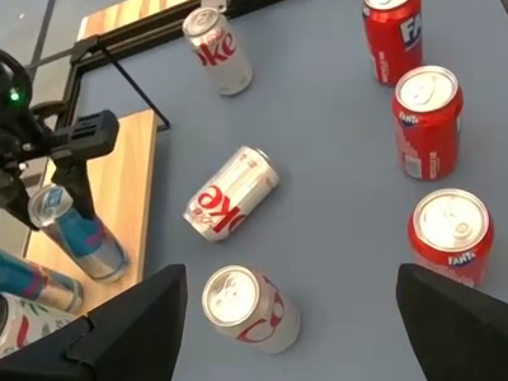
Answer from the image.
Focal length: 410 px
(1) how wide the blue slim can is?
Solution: Around 44 millimetres.
